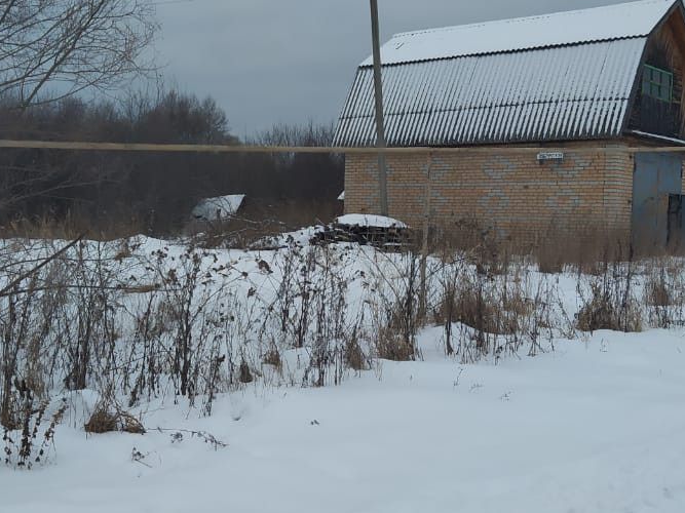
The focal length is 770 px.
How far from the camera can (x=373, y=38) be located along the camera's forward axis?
19.4 m

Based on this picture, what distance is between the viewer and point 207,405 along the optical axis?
15.0ft

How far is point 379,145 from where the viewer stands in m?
19.5

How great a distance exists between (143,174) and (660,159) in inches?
621

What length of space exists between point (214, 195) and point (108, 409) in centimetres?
2319

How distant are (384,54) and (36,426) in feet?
64.8

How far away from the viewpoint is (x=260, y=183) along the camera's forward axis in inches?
1265

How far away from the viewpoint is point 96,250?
20.9 feet

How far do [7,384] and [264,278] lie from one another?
4.09m

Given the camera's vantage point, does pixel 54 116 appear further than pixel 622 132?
No

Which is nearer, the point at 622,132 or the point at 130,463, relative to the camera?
the point at 130,463

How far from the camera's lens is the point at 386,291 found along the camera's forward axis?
7.44 m

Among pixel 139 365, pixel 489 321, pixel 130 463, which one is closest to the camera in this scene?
pixel 130 463

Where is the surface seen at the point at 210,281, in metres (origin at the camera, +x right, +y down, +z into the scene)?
(-1.02, 0.19, 5.93)

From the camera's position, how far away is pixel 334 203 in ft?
97.2

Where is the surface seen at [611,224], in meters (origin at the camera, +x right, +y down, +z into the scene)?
(5.95, -0.71, 17.26)

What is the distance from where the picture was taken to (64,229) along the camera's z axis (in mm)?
7175

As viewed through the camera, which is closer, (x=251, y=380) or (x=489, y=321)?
(x=251, y=380)

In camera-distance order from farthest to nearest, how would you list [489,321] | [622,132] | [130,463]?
[622,132] > [489,321] > [130,463]

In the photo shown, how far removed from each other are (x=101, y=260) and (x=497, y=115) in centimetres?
1451

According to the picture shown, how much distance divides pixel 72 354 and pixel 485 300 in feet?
12.0

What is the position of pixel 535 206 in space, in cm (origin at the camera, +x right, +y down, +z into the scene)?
(457, -118, 1845)

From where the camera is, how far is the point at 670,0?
62.3ft
